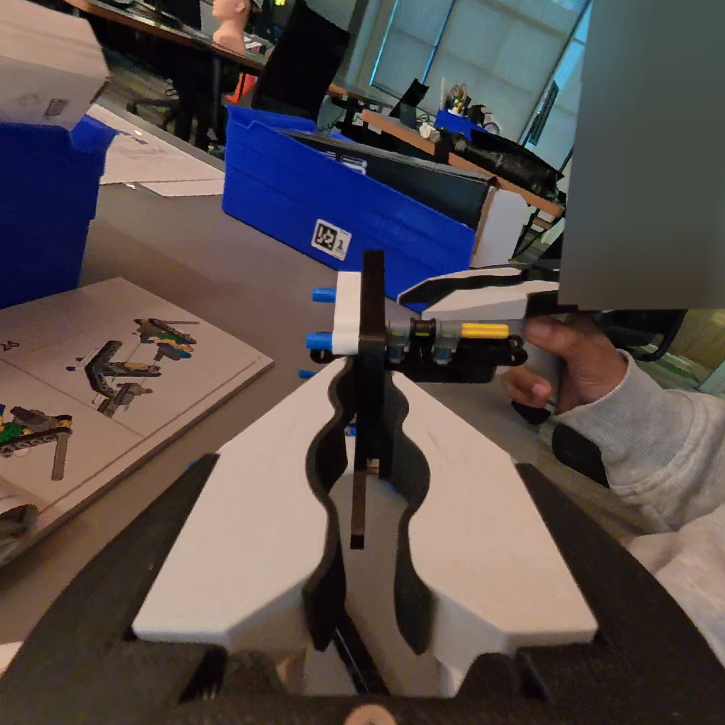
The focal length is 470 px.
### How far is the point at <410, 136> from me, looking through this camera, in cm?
It's roughly 168.1 centimeters from the lens.

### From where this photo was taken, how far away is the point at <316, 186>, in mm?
I'd say 502 millimeters.

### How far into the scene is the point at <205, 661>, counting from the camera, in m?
Looks like 0.057 meters.

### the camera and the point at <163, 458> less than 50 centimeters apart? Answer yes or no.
yes

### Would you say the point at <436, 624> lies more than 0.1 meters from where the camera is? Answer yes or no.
no

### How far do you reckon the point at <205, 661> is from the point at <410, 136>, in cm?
About 181.4 centimeters, straight-line.

